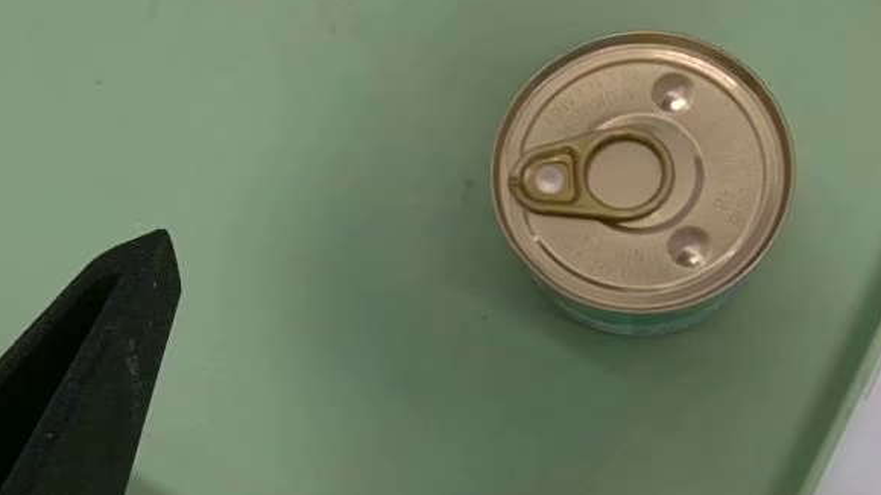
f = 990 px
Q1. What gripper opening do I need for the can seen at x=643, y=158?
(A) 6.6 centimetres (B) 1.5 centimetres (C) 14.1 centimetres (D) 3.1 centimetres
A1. (A)

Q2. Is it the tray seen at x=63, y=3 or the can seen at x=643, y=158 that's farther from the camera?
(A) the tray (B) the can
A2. (A)

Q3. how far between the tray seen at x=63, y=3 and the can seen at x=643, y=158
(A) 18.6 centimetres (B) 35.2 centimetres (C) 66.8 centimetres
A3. (A)

